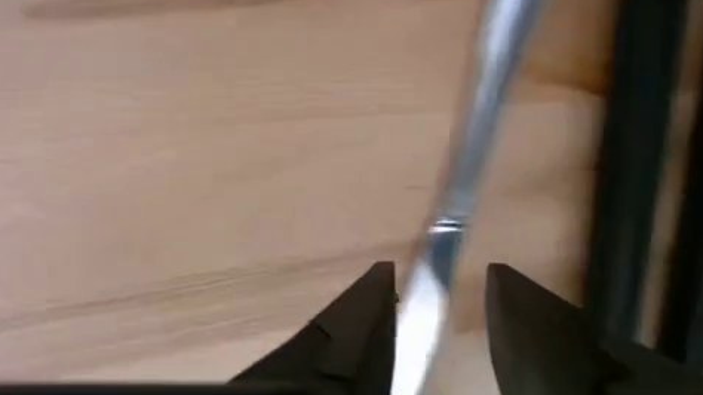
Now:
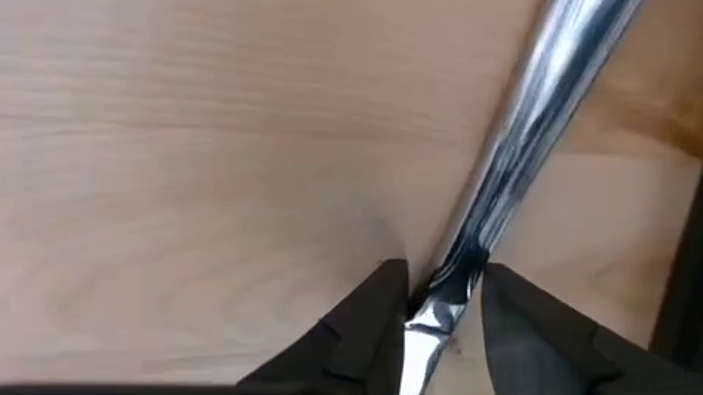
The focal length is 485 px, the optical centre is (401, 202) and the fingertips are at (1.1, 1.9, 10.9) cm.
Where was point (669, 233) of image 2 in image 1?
[591, 146]
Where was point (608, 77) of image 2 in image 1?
[532, 55]
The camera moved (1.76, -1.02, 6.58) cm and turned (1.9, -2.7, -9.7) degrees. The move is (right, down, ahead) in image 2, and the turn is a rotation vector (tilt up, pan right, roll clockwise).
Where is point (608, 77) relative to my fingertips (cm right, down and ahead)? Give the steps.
Same point in image 1: (532, 55)
Lens distortion: small
Without the rotation = (532, 55) rotated by (-1.9, 2.7, 9.7) degrees = (577, 96)
Parallax in x = 577 − 608 = -31 px
Pixels from centre = 577 − 401 = 176 px
Depth = (focal length × move right − pixels from centre × move ahead) ÷ parallax = (485 × 1.76 − 176 × 6.58) ÷ (-31) = (853.6 − 1158.08) ÷ (-31) = -304.48 ÷ (-31) = 9.8 cm
Right of the camera = (x − centre x) × depth ÷ focal length = (608 − 401) × 9.8 ÷ 485 = 4.2 cm
Down from the camera = (y − centre y) × depth ÷ focal length = (77 − 202) × 9.8 ÷ 485 = -2.5 cm
Offset = (right, down, depth) − fingertips = (4.2, -2.5, 9.8) − (1.1, 1.9, 10.9) = (3.1, -4.4, -1.1) cm
If I closed now, would that point be between the fingertips? no
